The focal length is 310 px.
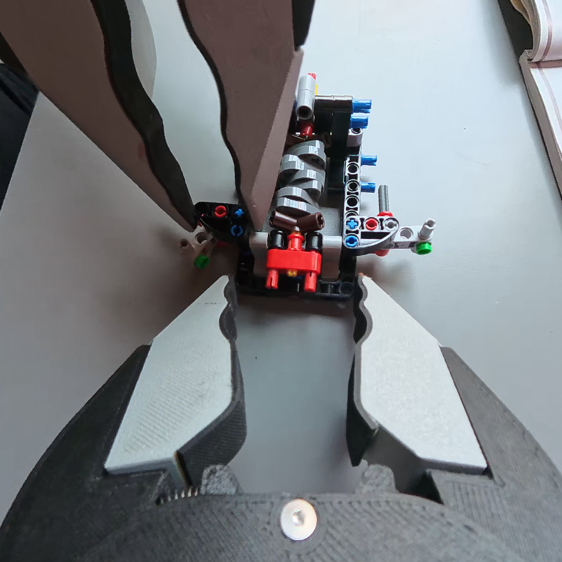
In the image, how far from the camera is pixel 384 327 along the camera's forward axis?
0.320ft

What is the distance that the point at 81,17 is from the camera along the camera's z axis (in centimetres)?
7.8

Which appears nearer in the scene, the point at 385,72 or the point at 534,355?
the point at 534,355

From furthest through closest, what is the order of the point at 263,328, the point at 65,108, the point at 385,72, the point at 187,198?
the point at 385,72, the point at 263,328, the point at 187,198, the point at 65,108

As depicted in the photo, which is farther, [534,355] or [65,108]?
[534,355]

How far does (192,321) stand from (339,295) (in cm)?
6.9

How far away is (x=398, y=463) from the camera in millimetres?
61

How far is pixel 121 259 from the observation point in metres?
0.16

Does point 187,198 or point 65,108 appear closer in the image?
point 65,108

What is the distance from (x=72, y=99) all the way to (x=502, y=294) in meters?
0.18

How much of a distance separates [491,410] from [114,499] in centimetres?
8.2

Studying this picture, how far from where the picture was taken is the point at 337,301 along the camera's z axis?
0.15 meters

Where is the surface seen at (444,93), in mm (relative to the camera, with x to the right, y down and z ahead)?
(97, -110, 188)

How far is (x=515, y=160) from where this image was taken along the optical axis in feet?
0.57

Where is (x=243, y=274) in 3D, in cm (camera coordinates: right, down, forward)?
(-1.7, -0.2, 15.1)

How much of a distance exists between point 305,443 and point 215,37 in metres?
0.14

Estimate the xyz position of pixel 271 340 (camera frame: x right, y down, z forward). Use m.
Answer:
(-0.004, 0.029, 0.146)

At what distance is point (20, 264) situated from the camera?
0.16 m

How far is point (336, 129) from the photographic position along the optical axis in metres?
0.14

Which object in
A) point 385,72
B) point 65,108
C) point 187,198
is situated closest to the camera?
point 65,108

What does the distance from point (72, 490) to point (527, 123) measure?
25.5 centimetres

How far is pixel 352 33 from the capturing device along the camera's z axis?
20.4 cm

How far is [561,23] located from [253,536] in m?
0.28
